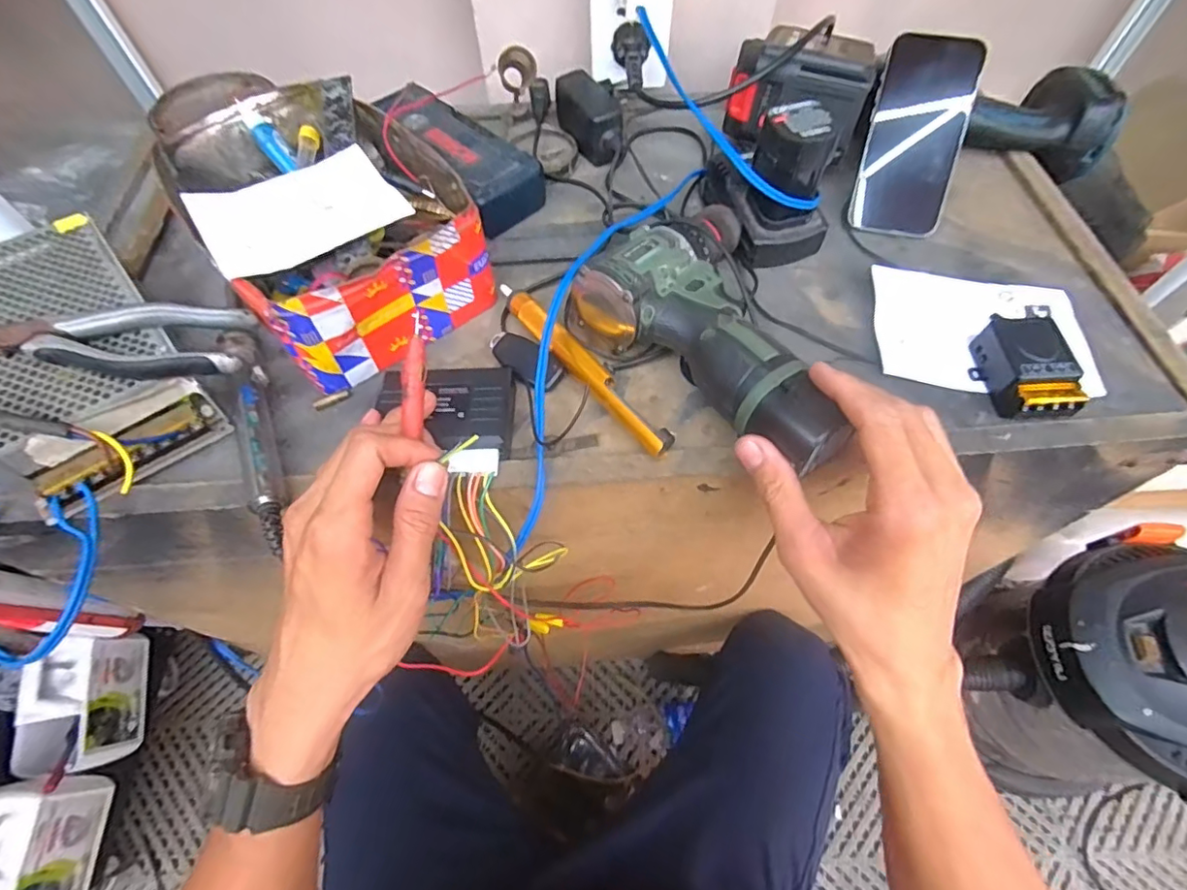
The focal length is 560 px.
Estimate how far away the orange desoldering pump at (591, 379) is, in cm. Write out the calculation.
Edges: (504, 285), (666, 451)
True size parallel to the image plane ≈ 15.6 cm
Size in the image = √((666 − 504)² + (451 − 285)²) = 232 px
Distance from the camera = focal length × true size / size in the image = 560 × 15.6 / 232 = 37.7 cm
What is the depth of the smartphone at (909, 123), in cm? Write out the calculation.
Edges: (945, 36), (890, 235)
True size parallel to the image plane ≈ 16.4 cm
Size in the image = √((945 − 890)² + (235 − 36)²) = 206 px
Distance from the camera = focal length × true size / size in the image = 560 × 16.4 / 206 = 44.6 cm
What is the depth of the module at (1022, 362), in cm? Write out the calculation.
Edges: (968, 370), (1083, 370)
True size parallel to the image plane ≈ 7.4 cm
Size in the image = 1083 − 968 = 115 px
Distance from the camera = focal length × true size / size in the image = 560 × 7.4 / 115 = 36.0 cm
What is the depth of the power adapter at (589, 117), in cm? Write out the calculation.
Edges: (558, 76), (613, 159)
True size parallel to the image plane ≈ 9.1 cm
Size in the image = √((613 − 558)² + (159 − 76)²) = 100 px
Distance from the camera = focal length × true size / size in the image = 560 × 9.1 / 100 = 51.0 cm
